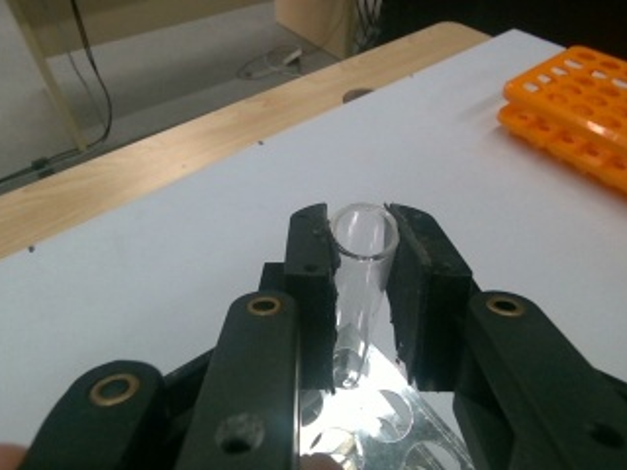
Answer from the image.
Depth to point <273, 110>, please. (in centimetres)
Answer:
Roughly 45.5 centimetres.
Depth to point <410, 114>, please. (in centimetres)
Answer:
Roughly 41.5 centimetres.
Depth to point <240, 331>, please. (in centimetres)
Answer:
Roughly 6.8 centimetres.
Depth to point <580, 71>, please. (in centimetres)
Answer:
Roughly 37.6 centimetres.
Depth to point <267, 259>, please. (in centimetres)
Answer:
Roughly 29.6 centimetres.
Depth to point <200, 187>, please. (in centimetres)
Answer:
Roughly 34.6 centimetres.
